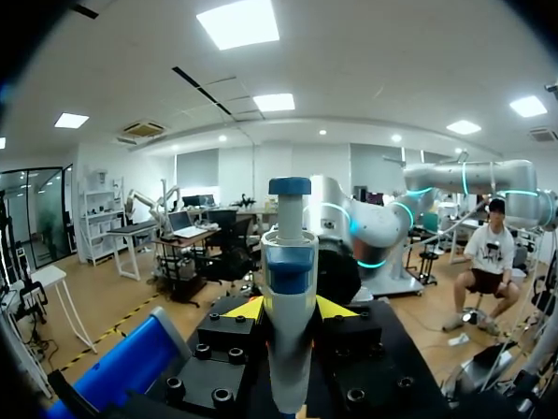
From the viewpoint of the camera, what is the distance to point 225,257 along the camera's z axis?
1.665 metres

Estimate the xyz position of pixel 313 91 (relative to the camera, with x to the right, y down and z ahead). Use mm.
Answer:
(469, -1701, 2449)

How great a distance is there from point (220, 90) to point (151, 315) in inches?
111.63

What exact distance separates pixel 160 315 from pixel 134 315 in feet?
6.906

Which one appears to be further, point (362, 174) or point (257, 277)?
point (362, 174)

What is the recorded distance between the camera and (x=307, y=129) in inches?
159.77

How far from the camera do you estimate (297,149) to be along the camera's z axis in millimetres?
5153

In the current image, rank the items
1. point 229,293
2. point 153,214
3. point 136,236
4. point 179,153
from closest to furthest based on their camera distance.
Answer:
point 229,293 < point 153,214 < point 136,236 < point 179,153

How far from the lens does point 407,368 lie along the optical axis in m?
0.298

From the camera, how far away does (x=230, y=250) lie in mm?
1883

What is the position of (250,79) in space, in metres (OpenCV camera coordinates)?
(-0.372, -1.654, 2.125)

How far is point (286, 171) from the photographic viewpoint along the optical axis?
5.210m

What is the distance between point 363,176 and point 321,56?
4.016 m

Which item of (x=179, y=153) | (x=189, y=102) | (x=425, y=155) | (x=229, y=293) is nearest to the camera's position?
(x=229, y=293)

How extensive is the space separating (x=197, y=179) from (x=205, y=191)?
0.461m

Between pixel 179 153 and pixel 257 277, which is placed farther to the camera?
pixel 179 153

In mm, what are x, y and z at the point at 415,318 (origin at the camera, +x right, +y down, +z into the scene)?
(1329, 1044, 1381)

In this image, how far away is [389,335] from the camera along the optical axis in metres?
0.454

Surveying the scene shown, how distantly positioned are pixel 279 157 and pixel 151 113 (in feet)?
11.187

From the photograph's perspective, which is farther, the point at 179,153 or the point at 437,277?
the point at 179,153

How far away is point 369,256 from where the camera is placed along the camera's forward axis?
0.346 m

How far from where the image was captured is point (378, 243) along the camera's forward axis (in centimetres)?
32.3

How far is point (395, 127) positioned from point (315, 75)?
2251mm
